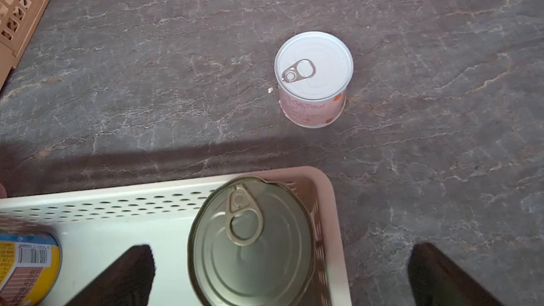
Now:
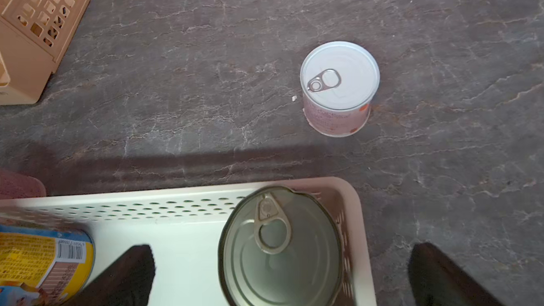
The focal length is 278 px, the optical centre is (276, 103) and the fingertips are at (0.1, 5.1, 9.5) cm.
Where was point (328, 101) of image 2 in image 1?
[302, 91]
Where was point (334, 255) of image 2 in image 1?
[306, 243]
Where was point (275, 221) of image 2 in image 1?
[247, 212]
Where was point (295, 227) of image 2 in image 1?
[267, 217]
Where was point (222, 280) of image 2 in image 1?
[192, 275]
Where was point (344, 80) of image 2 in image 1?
[318, 70]
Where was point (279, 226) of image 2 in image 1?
[250, 217]
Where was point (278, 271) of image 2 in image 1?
[250, 263]
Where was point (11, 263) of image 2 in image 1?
out of view
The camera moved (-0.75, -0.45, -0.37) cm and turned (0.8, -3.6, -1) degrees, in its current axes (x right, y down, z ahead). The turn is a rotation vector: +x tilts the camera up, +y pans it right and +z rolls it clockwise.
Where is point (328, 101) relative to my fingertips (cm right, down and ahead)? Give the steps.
Same point in image 1: (302, 91)
Lens distortion: small
Without the rotation = (302, 91) rotated by (-0.8, 3.6, 1) degrees = (320, 95)
Shift in x = 320 - 328 = -8 px, too small to triangulate
Depth by eye ≈ 26.1 cm
Right of the camera = (x - centre x) × depth / focal length = (328 - 276) × 26.1 / 278 = 4.9 cm
Down from the camera = (y - centre y) × depth / focal length = (101 - 103) × 26.1 / 278 = -0.2 cm
From the fingertips = (right, down, depth) - fingertips = (4.9, -0.2, 26.1) - (0.1, 5.1, 9.5) = (4.8, -5.3, 16.6) cm
Between the fingers? no
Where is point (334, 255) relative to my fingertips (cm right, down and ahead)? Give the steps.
Same point in image 1: (306, 243)
Lens distortion: small
Without the rotation = (306, 243) rotated by (-0.8, 3.6, 1) degrees = (322, 250)
Shift in x = 322 - 334 = -12 px
Pixels from centre = 322 - 276 = 46 px
Depth = (focal length × move right - pixels from centre × move ahead) / shift = (278 × (-0.75) - 46 × (-0.37)) / (-12) = (-208.5 - (-17.02)) / (-12) = -191.48 / (-12) = 16.0 cm
Right of the camera ≈ 3.3 cm
Down from the camera ≈ 8.2 cm
From the fingertips = (right, down, depth) - fingertips = (3.3, 8.2, 16.0) - (0.1, 5.1, 9.5) = (3.2, 3.1, 6.5) cm
Between the fingers? no
